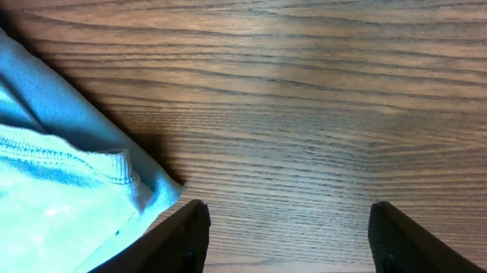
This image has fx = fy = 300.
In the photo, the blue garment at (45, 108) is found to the left of the gripper.
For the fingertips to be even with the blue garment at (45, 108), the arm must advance 7.1 cm.
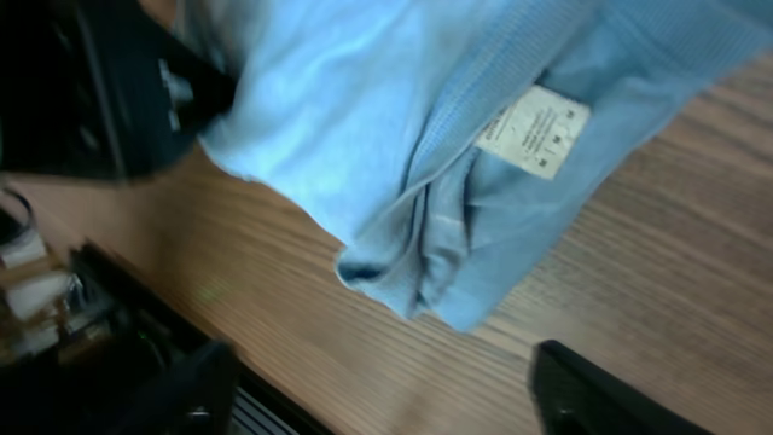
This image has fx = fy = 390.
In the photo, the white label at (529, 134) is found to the right of the gripper.
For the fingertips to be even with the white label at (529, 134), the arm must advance 6.3 cm.
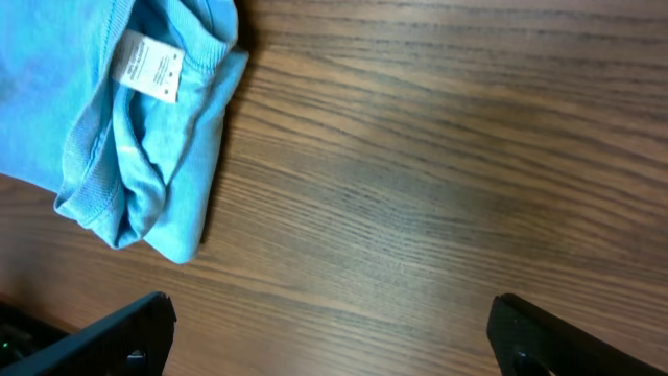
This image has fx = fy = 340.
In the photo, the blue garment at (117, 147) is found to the left of the gripper.
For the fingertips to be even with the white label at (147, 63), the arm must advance 10.8 cm.
